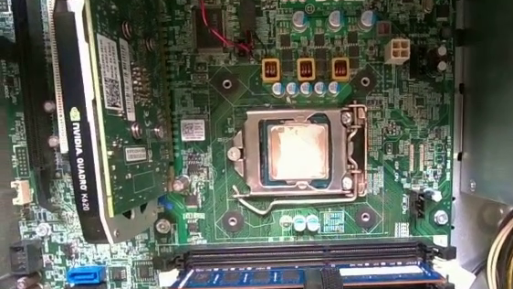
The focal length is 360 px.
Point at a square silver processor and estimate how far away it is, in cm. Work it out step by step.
Position in the image: (297, 144)
Opposite edges: (268, 151), (328, 151)
Size in pixels = 328 - 268 = 60 px
Physical size ≈ 3.2 cm
Depth = focal length · physical size / size in pixels = 360 · 3.2 / 60 = 19.2 cm
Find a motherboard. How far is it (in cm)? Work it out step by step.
Position in the image: (199, 106)
Opposite edges: (12, 161), (451, 161)
Size in pixels = 451 - 12 = 439 px
Physical size ≈ 24.5 cm
Depth = focal length · physical size / size in pixels = 360 · 24.5 / 439 = 20.1 cm
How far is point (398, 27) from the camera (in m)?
0.194
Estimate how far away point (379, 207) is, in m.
0.206
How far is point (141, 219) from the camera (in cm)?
16.4
